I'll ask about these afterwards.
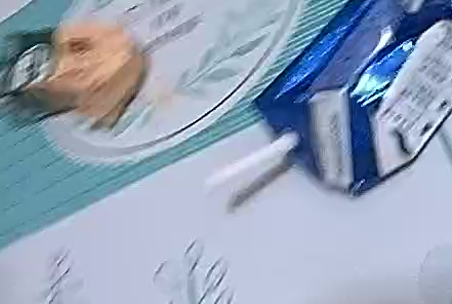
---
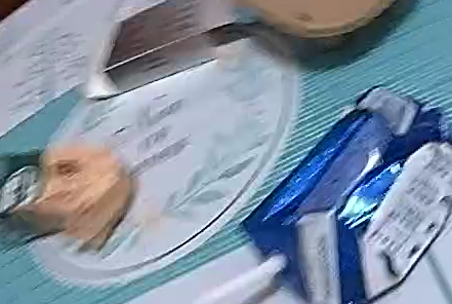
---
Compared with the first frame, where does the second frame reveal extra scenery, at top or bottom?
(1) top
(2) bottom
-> (1) top
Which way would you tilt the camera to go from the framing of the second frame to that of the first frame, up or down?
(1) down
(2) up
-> (1) down
